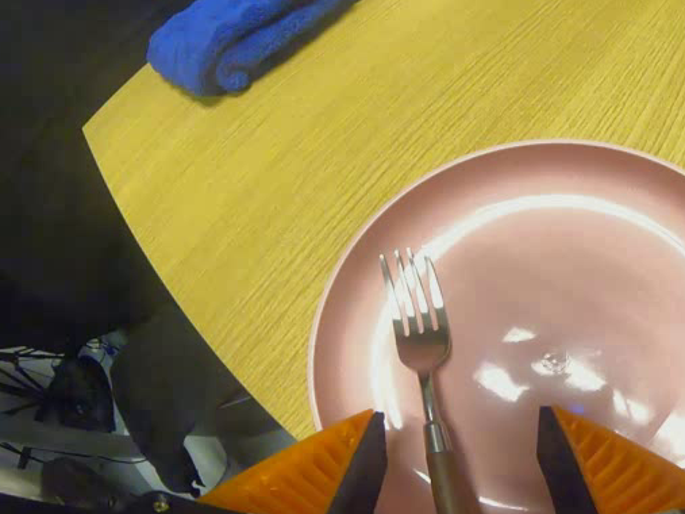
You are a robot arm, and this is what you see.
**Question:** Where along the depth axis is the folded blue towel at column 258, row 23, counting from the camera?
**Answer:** Approximately 28.9 centimeters.

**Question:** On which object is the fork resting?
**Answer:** On the pink plate.

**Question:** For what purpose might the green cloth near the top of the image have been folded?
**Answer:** The cloth near the top of the image is blue rather than green, and its purpose is not evident.

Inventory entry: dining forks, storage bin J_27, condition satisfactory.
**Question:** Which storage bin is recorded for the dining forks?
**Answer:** The dining forks are recorded in storage bin J_27.

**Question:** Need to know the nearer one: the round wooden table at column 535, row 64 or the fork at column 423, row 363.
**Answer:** The fork.

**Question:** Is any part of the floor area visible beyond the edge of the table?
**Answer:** Yes, it is.

